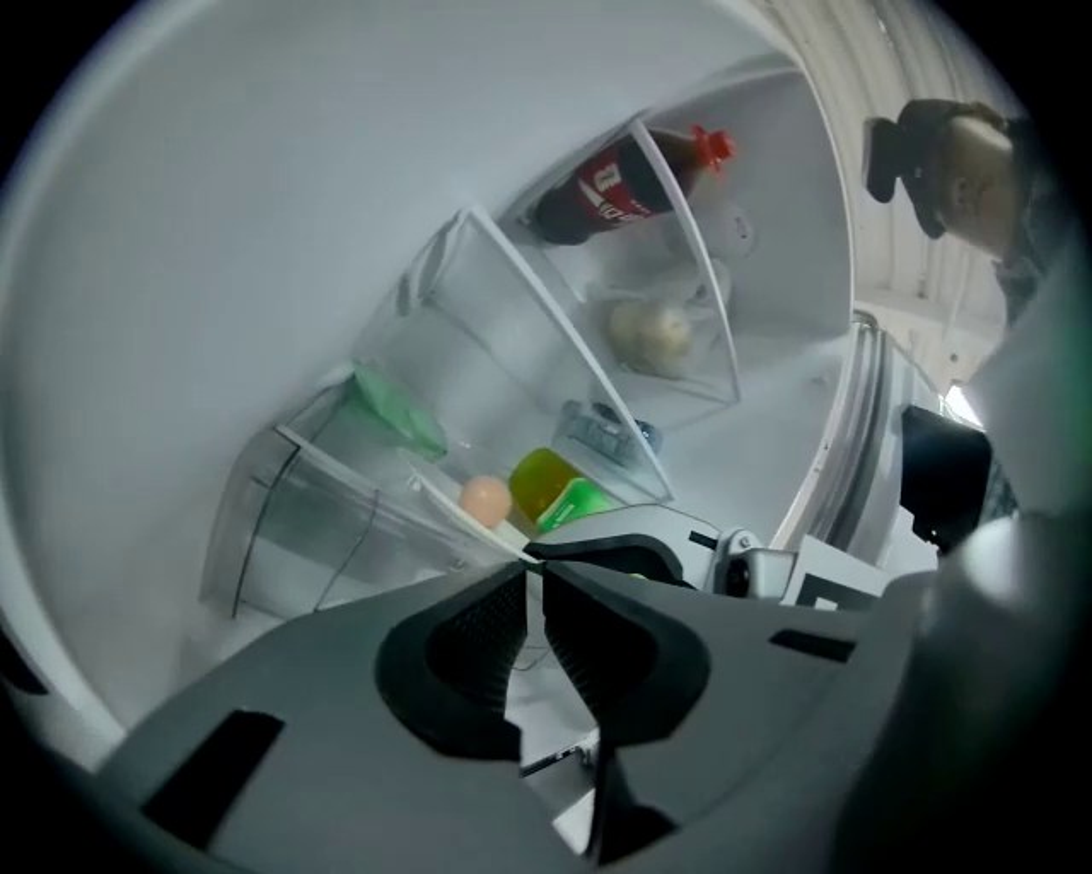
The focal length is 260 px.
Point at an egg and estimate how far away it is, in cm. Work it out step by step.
Location: (483, 499)
Edge pixels: (466, 485), (507, 513)
Size in the image = sqrt((507 - 466)**2 + (513 - 485)**2) = 50 px
Physical size ~ 3.6 cm
Distance from the camera = focal length * physical size / size in the image = 260 * 3.6 / 50 = 18.7 cm
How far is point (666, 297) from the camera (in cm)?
38.7
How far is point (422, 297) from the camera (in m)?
0.310
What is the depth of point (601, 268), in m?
0.454
